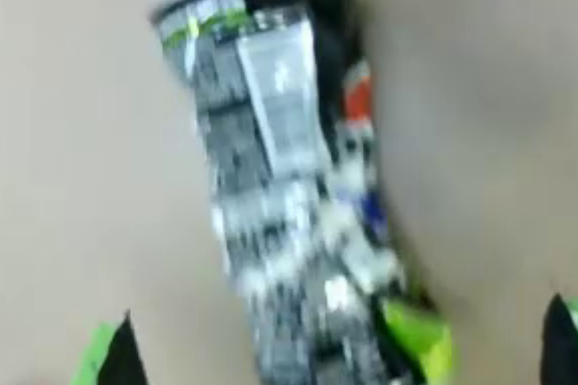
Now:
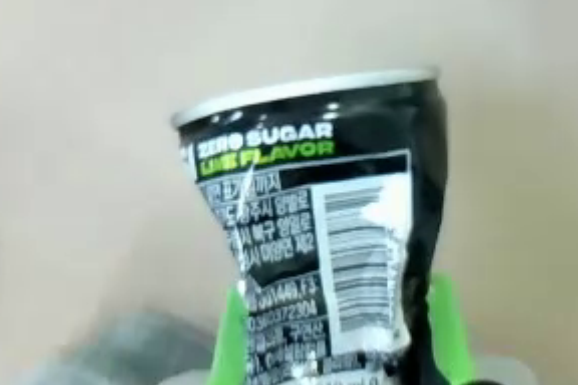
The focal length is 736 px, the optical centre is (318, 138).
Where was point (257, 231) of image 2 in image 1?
moved
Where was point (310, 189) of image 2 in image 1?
moved
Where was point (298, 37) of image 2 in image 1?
hidden
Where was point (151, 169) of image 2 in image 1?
[26, 324]
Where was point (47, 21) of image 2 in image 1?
out of view
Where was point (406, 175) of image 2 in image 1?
moved
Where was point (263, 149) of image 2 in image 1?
moved
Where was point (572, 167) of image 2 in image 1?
out of view
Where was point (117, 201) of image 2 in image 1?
out of view
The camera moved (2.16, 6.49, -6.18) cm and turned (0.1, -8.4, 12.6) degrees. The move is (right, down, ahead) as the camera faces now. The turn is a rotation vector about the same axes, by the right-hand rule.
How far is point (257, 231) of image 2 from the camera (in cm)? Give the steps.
Match in image 1: it moved, so can't triangulate
Estimated depth: about 11.1 cm
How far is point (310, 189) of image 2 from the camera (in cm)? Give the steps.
Match in image 1: it moved, so can't triangulate
Estimated depth: about 11.0 cm
